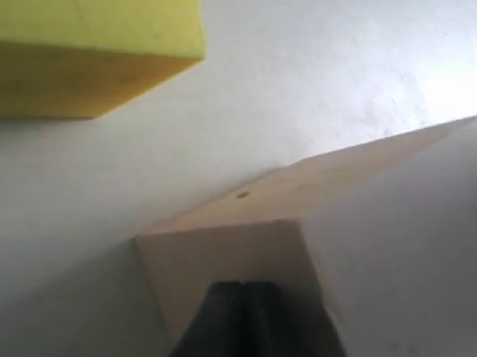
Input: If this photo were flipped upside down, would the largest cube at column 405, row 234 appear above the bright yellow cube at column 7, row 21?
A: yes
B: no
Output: A
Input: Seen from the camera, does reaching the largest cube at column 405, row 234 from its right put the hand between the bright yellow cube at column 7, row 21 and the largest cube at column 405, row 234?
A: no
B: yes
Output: A
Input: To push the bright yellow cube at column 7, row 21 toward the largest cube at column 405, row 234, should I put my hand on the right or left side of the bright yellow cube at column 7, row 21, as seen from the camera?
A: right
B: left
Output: B
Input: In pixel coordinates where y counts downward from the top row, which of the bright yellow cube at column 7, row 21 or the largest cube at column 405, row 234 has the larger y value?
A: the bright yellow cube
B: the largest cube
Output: B
